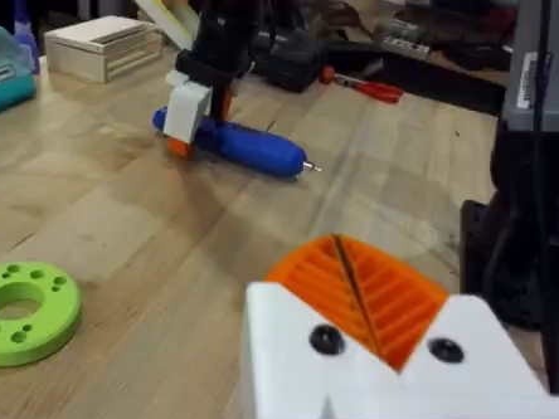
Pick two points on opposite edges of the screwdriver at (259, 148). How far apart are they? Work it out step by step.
Real size ≈ 4.4 cm
Edges: (253, 167), (265, 133)
Size in pixels = √((265 - 253)² + (167 - 133)²) = 36 px
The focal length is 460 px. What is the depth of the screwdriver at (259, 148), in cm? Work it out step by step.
Distance = focal length × real size / size in pixels = 460 × 4.4 / 36 = 56.2 cm
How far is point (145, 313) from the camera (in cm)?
36.8
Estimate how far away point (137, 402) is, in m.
0.308
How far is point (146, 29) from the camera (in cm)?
83.2
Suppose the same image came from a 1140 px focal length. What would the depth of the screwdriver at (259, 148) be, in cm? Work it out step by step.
Distance = focal length × real size / size in pixels = 1140 × 4.4 / 36 = 139.3 cm
